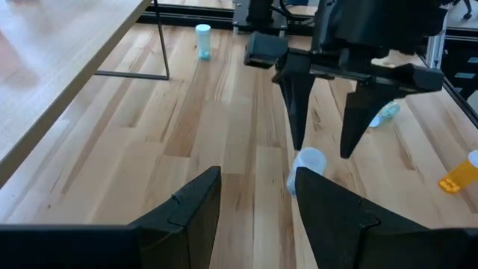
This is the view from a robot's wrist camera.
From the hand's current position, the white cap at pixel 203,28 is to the left.
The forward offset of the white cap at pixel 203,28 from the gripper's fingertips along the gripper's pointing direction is 39 cm.
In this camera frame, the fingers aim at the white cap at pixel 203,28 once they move up.
